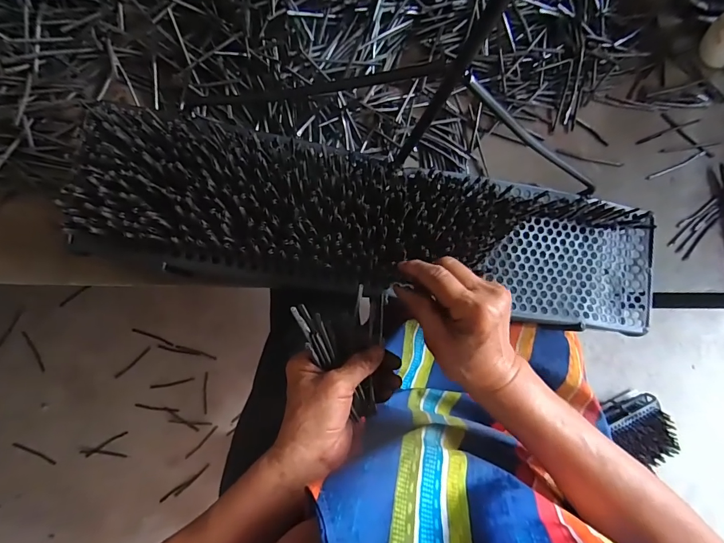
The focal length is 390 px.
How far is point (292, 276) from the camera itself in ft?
1.281

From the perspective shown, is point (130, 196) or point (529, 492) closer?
point (529, 492)

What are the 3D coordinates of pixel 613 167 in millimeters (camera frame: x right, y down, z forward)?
(354, -146, 543)

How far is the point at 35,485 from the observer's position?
871 millimetres

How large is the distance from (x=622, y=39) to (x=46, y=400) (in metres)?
1.296

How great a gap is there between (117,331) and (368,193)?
83.5 cm

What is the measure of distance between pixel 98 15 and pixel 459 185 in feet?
1.467

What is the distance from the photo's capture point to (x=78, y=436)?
2.912 feet

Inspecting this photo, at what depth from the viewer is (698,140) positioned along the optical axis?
567mm

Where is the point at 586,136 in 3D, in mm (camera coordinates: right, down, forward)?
(316, -190, 543)

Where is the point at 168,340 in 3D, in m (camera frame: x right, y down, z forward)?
(-0.469, 0.167, 0.934)

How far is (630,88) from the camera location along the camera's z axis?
1.839 ft

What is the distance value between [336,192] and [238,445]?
1.090 ft

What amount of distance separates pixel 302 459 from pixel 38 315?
92.5 cm

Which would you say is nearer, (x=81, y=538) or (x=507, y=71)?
(x=507, y=71)

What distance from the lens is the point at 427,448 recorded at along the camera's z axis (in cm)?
29.8

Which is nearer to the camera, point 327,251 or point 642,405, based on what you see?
point 327,251

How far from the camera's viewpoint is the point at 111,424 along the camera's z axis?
90.1cm

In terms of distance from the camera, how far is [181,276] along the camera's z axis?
42.1cm

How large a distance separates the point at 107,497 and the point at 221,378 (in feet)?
1.157

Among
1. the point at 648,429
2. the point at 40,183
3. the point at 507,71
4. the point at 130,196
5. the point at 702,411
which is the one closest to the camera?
the point at 130,196

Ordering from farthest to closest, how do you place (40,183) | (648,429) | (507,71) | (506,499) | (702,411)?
(702,411)
(648,429)
(507,71)
(40,183)
(506,499)

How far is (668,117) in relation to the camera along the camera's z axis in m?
0.567
